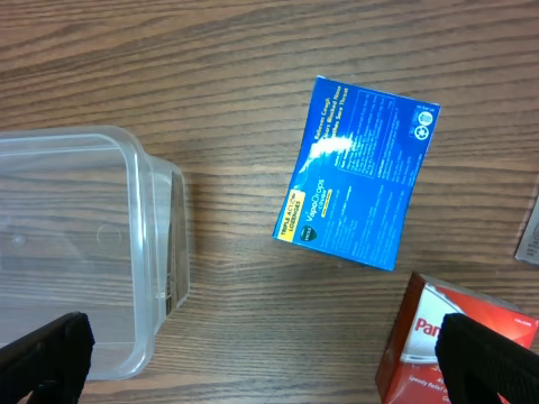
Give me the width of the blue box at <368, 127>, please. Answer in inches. The blue box at <368, 127>: about 3.0 in.
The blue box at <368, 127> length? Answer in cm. My estimate is 10.9 cm.
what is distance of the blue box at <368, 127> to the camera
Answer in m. Roughly 0.235 m.
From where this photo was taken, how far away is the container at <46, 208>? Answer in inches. About 11.9 in from the camera.
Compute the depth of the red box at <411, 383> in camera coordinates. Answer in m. Its depth is about 0.231 m.
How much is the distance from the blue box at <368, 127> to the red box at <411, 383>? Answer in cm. I'd say 16.6 cm.
